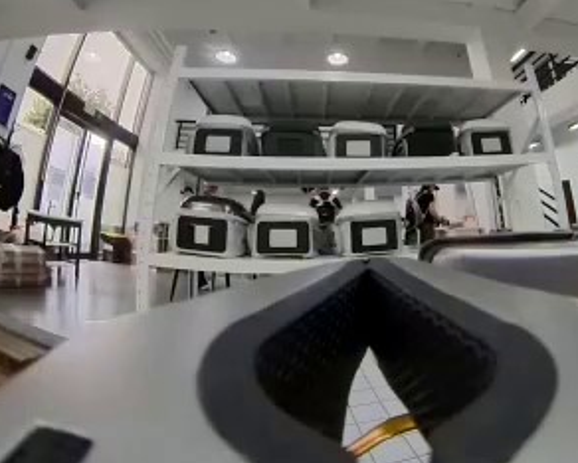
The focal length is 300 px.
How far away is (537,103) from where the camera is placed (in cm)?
113.6

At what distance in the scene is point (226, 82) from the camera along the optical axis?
4.381ft

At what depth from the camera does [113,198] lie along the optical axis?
4.809 metres

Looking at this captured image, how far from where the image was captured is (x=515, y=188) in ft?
4.862

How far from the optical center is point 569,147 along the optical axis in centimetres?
392.7

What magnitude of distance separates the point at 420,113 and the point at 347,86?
0.597 m

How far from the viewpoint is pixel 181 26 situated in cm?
185.0

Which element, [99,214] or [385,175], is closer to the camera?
[385,175]

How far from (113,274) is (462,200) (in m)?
5.025

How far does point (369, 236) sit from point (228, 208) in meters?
0.615

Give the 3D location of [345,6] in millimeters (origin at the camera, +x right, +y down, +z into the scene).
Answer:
(362, -1590, 1702)

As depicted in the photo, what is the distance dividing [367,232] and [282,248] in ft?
1.220

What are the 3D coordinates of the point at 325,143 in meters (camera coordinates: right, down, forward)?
(0.169, -0.411, 1.378)

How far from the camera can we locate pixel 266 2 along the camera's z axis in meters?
1.757

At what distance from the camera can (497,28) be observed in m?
1.618

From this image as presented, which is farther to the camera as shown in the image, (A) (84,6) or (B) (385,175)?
(A) (84,6)

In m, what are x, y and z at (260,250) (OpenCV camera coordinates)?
(-0.120, 0.080, 1.325)

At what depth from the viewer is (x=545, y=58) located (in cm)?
329.7

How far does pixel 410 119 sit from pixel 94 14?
2579 millimetres

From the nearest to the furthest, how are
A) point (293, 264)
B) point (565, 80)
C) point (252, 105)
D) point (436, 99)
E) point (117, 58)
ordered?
point (293, 264) → point (436, 99) → point (252, 105) → point (565, 80) → point (117, 58)

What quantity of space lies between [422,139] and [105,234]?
15.749 feet

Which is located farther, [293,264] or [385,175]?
[385,175]

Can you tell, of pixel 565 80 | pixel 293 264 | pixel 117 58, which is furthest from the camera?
pixel 117 58
